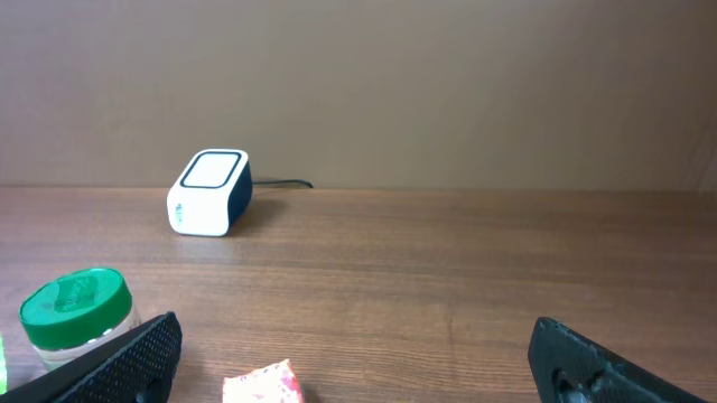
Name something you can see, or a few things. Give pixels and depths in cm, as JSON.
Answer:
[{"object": "red-and-white packet", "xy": [260, 385], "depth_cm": 25.5}, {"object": "jar", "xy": [68, 311], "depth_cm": 25.3}]

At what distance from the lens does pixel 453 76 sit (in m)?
0.540

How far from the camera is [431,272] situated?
0.419 metres

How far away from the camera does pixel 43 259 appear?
0.464 metres

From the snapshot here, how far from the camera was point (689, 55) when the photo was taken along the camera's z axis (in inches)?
19.79

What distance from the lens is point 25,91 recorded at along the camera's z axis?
0.604 metres

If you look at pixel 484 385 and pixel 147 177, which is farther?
pixel 147 177

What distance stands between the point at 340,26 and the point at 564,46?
0.319 metres

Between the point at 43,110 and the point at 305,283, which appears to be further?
the point at 43,110

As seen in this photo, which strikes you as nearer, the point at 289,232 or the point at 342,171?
the point at 289,232

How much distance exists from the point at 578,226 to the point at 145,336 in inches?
21.78

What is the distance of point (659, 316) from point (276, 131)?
0.544 metres

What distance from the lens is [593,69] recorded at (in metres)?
0.520

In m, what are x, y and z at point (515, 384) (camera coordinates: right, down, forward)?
(0.127, 0.146, 0.286)

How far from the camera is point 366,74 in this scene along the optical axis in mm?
549

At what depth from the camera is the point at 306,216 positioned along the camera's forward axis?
0.548 metres

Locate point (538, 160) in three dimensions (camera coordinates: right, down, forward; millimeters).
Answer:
(297, -64, 587)

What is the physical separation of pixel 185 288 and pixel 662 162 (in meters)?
0.717
